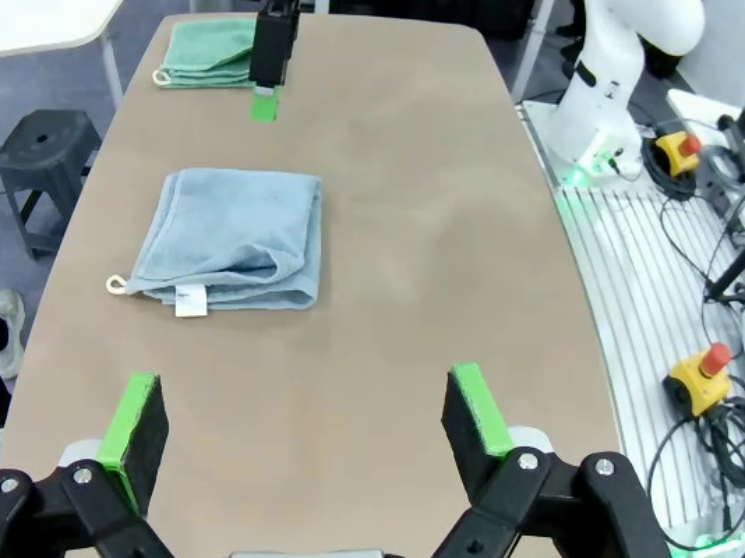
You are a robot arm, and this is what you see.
(1) Does the towel at column 236, row 233 have a width larger than 14 cm?
Solution: Yes
(2) which is nearer, the grey stool at column 43, row 156 or the towel at column 236, row 233
Solution: towel
